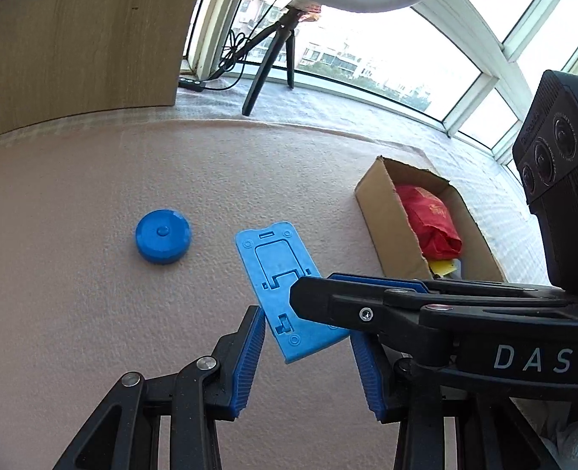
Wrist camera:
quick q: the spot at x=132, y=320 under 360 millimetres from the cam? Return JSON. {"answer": true}
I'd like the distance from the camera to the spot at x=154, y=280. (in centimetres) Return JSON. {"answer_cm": 19.4}
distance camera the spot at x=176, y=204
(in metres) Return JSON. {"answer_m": 0.242}
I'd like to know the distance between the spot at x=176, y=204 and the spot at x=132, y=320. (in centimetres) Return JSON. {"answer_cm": 12.0}
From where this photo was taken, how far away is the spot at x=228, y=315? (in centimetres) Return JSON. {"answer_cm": 20.1}
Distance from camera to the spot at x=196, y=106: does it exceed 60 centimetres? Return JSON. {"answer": false}
